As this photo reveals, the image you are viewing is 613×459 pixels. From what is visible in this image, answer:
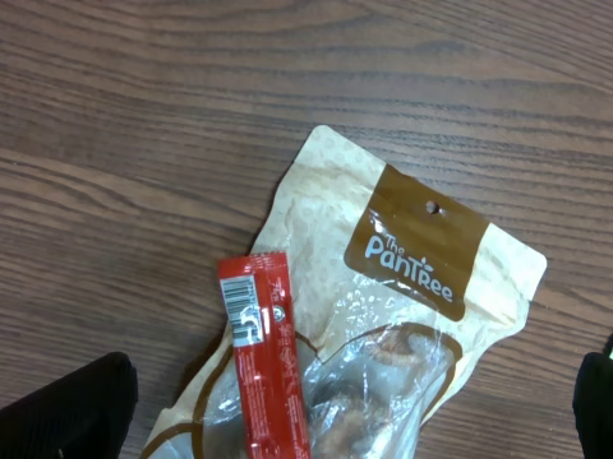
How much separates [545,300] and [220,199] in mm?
195

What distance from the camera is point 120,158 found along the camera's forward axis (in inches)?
8.70

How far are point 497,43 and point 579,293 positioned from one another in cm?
15.5

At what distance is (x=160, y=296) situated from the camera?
0.224 meters

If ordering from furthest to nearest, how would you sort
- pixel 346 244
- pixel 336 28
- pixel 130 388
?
pixel 336 28, pixel 346 244, pixel 130 388

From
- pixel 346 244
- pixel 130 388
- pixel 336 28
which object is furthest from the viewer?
pixel 336 28

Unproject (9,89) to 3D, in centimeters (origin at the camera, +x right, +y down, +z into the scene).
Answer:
(-14.5, -6.9, 21.8)

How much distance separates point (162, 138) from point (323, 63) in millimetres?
93

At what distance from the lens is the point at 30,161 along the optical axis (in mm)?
219

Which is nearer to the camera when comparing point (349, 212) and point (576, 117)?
point (349, 212)

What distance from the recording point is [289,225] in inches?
8.17

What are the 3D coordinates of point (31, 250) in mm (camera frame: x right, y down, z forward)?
(-137, 11, 221)

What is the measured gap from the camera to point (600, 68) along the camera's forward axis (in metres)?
0.229

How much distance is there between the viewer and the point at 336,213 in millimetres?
205

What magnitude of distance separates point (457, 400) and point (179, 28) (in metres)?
0.255

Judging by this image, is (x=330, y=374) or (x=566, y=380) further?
(x=566, y=380)

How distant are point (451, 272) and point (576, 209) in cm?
9.3

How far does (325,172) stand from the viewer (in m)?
0.215

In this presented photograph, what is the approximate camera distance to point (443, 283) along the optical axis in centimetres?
20.7

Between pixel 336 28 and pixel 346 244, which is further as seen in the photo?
pixel 336 28

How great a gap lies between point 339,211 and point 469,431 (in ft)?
0.501

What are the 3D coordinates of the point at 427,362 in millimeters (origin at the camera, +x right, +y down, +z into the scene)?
(62, 69, 208)

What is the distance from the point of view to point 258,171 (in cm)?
22.4
